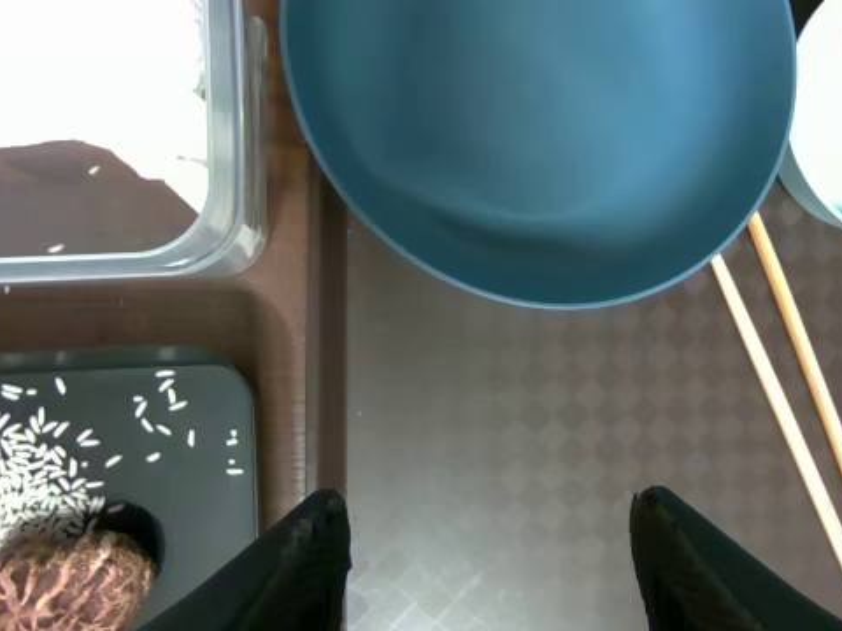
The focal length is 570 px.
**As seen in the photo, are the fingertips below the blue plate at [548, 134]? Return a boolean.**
true

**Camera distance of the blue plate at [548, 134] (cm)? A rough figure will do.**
26

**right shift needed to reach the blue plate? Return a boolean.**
true

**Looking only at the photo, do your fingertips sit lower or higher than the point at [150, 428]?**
lower

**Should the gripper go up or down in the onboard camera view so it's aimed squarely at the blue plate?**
up

